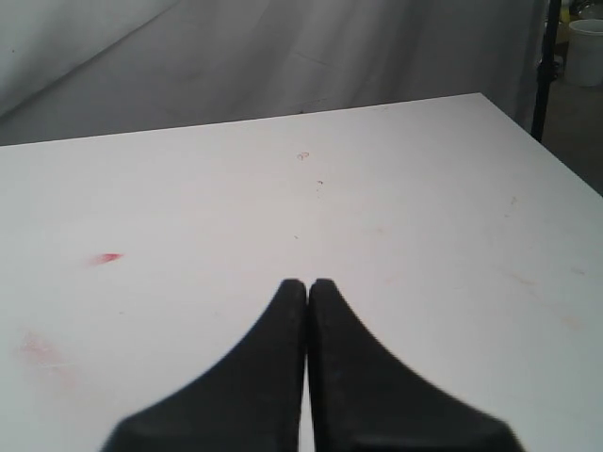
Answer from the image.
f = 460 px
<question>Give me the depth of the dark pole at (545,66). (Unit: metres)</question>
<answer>Looks like 0.910 m.</answer>
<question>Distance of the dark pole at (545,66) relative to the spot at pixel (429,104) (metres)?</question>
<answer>roughly 0.392 m</answer>
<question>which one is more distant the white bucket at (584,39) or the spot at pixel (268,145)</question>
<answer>It would be the white bucket at (584,39).</answer>
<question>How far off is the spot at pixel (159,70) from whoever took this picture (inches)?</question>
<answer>Somewhere near 35.1 in.</answer>
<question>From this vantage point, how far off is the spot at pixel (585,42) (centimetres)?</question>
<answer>Its depth is about 231.7 cm.</answer>
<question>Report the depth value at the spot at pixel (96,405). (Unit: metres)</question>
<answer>The camera is 0.307 m from the spot at pixel (96,405).</answer>
